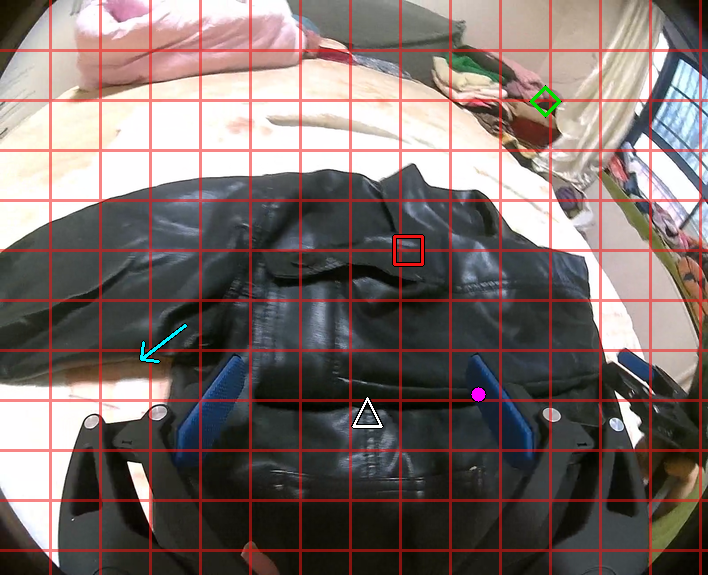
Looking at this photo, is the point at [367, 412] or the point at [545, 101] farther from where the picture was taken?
the point at [545, 101]
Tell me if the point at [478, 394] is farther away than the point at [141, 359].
no
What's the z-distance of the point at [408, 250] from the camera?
196 mm
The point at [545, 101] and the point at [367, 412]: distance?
2052 mm
